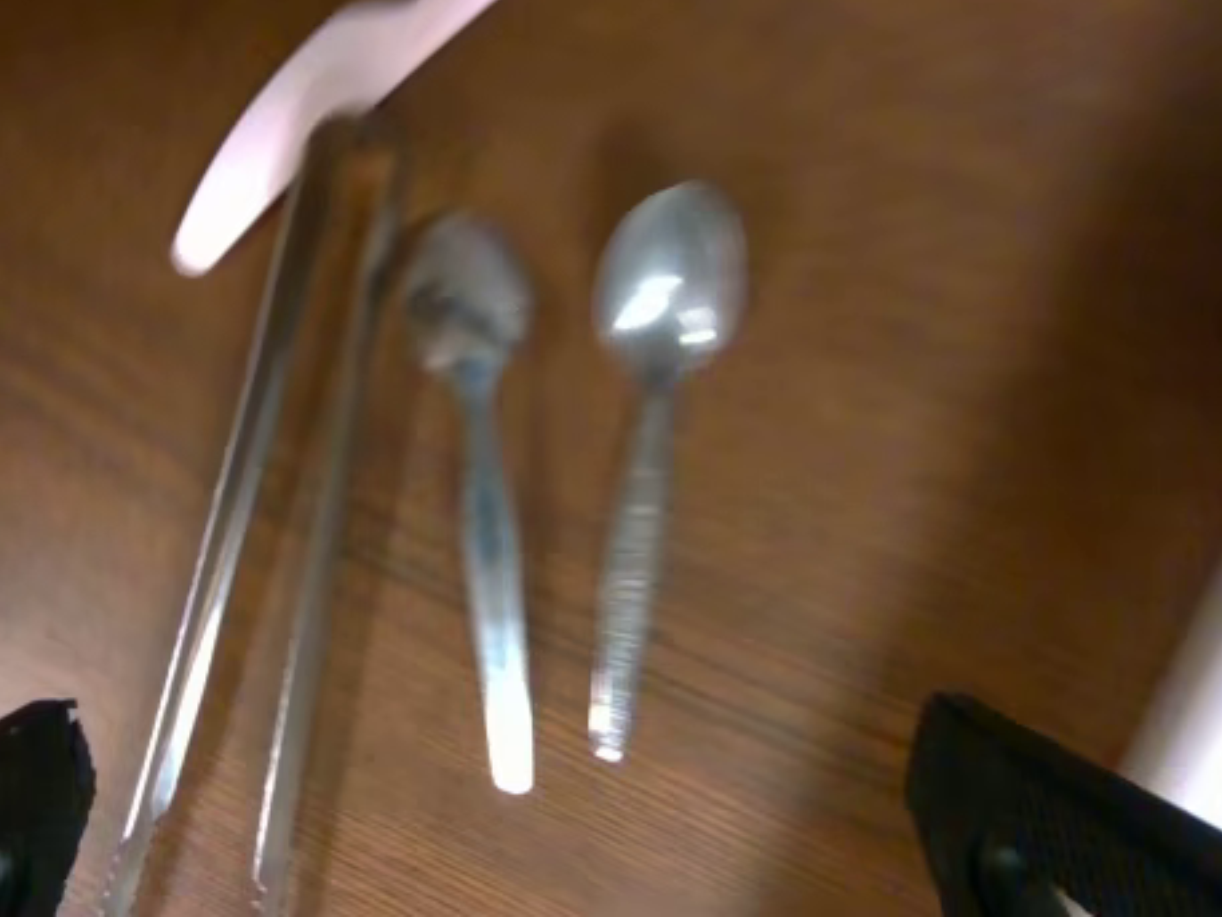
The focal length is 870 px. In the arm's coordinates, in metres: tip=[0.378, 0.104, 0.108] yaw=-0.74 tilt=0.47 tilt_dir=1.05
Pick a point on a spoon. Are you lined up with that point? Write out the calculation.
Spoon: pixel (672, 274)
Spot straight below the gripper: (556, 578)
Error right in the picture ≈ 0.025 m
Error up in the picture ≈ 0.068 m
Picture right, in the arm's axes = (cos(yaw), sin(yaw)) = (cos(-0.74), sin(-0.74)) = (0.738, -0.674)
Picture up, in the arm's axes = (-sin(yaw), cos(yaw)) = (0.674, 0.738)
Move = error right × picture right + error up × picture up = 0.025 × (0.738, -0.674) + 0.068 × (0.674, 0.738) = (0.064, 0.033) m
New position = tip + move = (0.378, 0.104) + (0.064, 0.033) = (0.442, 0.137) m
Length of the move = √(0.064² + 0.033²) = 0.072 m
Lined up (within 0.02 m)? 0.072 ≥ 0.02, so no
